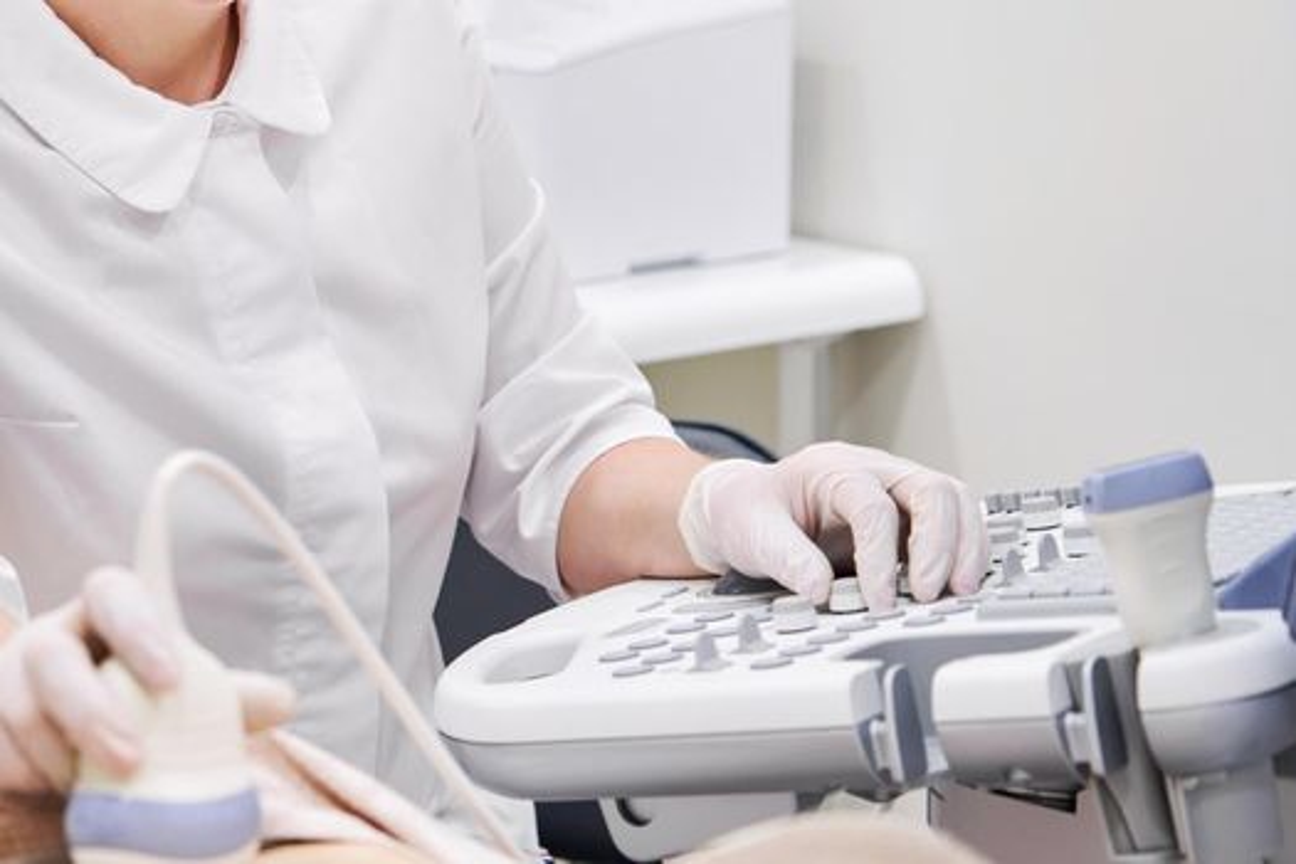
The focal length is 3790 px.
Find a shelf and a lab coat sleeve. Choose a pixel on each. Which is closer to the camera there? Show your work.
Shelf: at (756, 302), depth ≈ 308.3 cm
Lab coat sleeve: at (536, 366), depth ≈ 236.7 cm
Compare the depths: 236.7 < 308.3
Answer: lab coat sleeve
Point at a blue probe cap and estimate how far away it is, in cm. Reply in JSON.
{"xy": [1146, 482], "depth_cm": 170.4}
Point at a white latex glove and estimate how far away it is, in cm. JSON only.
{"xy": [838, 524], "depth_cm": 209.5}
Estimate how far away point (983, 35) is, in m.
3.053
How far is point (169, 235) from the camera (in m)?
2.163
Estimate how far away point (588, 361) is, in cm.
239.7
